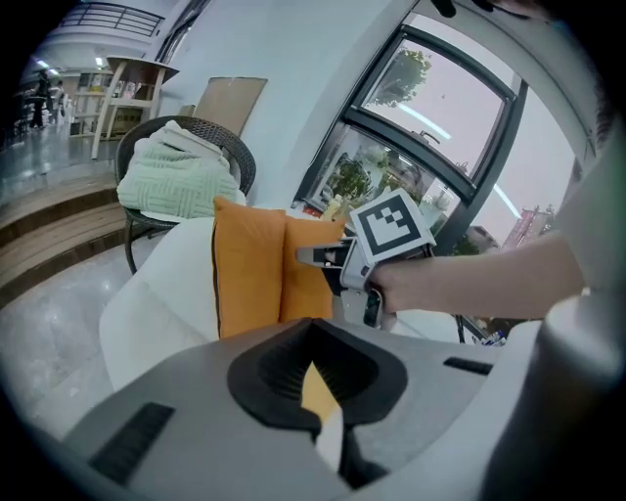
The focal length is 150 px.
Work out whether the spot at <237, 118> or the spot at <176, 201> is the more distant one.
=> The spot at <237, 118>
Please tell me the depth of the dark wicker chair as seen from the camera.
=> 57.4cm
